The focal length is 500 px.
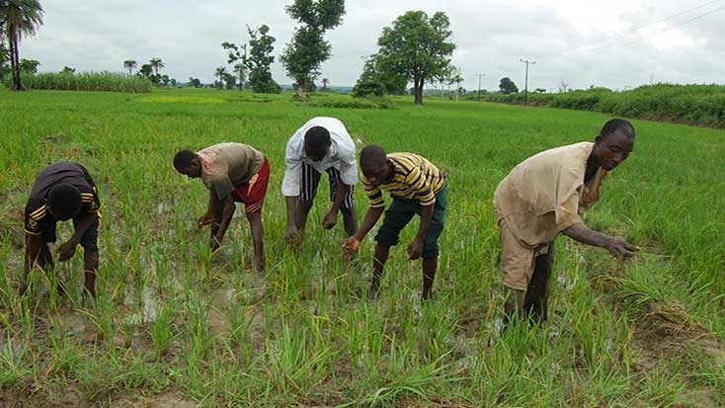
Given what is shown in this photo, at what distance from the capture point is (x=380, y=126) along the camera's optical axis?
13.1m

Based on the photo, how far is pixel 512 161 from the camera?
806 cm

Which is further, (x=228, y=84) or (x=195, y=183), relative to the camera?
(x=228, y=84)

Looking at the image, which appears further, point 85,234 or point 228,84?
point 228,84

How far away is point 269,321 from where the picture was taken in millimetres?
2500

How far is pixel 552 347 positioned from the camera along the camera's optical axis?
262 cm

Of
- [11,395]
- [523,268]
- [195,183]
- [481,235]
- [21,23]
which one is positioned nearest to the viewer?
[11,395]

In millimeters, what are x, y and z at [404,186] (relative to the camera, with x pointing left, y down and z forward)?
(-237, -101, 2826)

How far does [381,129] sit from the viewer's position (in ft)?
40.0

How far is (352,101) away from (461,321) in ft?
81.7

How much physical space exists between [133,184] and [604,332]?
15.1ft

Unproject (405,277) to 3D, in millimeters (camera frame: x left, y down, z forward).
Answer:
(-299, 509, 3482)

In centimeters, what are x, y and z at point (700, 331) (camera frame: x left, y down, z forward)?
(-190, 72, 280)

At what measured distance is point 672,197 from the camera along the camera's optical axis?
538 cm

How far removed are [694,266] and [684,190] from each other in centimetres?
292

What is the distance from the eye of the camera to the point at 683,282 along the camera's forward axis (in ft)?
10.8

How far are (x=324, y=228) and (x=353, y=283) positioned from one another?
60 centimetres

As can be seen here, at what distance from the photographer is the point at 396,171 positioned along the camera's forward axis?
2789 mm

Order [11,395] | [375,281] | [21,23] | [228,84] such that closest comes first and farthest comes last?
[11,395] < [375,281] < [21,23] < [228,84]

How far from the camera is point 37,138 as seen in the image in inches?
293

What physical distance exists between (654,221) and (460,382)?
306 cm

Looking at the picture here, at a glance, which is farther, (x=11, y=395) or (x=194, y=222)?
(x=194, y=222)

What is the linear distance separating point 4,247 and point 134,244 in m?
0.78
